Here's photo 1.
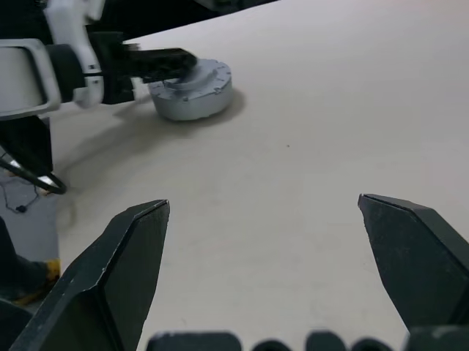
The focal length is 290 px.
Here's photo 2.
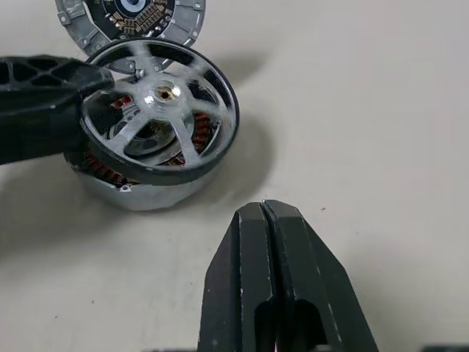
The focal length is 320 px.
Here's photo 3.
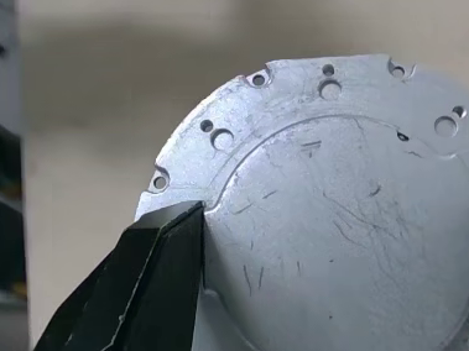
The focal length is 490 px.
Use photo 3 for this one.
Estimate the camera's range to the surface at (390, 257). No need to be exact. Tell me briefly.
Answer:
9 cm or so.
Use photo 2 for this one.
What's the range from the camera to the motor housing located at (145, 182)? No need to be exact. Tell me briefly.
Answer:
Looks like 15 cm.
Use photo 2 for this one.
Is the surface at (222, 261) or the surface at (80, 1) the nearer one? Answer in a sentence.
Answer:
The surface at (222, 261) is closer.
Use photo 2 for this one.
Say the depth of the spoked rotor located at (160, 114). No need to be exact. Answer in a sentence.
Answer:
Its depth is about 16 cm.
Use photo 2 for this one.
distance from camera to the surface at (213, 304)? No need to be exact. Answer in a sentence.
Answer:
It's 6 cm away.
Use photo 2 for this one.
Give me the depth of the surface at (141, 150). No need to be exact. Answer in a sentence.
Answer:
That's 16 cm.
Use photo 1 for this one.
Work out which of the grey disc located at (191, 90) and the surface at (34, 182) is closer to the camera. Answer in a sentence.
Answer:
That's the surface at (34, 182).
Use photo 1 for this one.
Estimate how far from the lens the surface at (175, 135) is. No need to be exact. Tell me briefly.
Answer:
About 33 cm from the camera.
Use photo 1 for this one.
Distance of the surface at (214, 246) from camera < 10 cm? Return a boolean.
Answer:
false
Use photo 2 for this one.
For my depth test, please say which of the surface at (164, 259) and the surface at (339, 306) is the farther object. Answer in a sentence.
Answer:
That's the surface at (164, 259).
